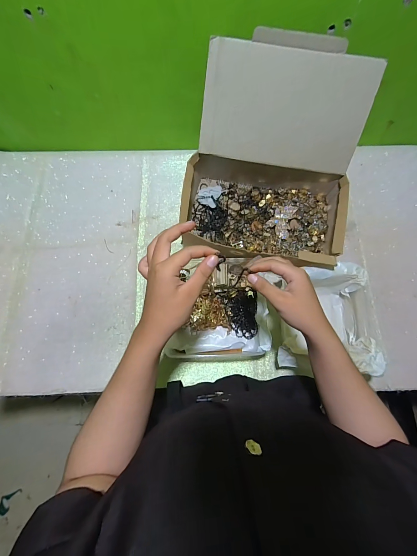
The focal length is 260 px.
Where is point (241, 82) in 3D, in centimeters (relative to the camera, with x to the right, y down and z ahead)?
(6.1, -36.5, 48.4)

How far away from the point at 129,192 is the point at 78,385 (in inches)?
17.96

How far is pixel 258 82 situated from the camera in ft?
1.584

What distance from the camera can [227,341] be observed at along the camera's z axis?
1.784ft

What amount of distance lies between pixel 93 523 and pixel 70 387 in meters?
0.389

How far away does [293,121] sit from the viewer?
516 mm

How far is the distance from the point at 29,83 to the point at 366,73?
0.641 metres

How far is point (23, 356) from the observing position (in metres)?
0.539

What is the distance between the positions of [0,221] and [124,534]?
2.304 feet

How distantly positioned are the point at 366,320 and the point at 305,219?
0.265 metres

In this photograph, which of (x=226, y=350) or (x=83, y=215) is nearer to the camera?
(x=226, y=350)

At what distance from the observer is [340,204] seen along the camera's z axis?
53.9 centimetres

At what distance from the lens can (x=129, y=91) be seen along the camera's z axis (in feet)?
1.802

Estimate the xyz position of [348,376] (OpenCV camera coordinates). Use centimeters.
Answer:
(17.6, 12.4, 32.5)

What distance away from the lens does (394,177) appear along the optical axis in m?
0.650

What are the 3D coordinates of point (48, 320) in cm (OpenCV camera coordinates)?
(-34.7, 9.2, 56.2)

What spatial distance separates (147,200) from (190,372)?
0.423 metres

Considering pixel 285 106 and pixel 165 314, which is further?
pixel 285 106

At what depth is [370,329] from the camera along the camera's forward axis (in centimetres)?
56.8

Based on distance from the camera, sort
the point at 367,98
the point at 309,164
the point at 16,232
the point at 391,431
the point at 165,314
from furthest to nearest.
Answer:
the point at 16,232 > the point at 309,164 > the point at 367,98 > the point at 391,431 > the point at 165,314

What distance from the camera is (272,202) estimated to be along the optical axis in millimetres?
615

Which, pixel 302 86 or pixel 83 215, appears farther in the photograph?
pixel 83 215

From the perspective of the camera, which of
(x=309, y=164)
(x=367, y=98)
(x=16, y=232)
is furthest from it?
(x=16, y=232)
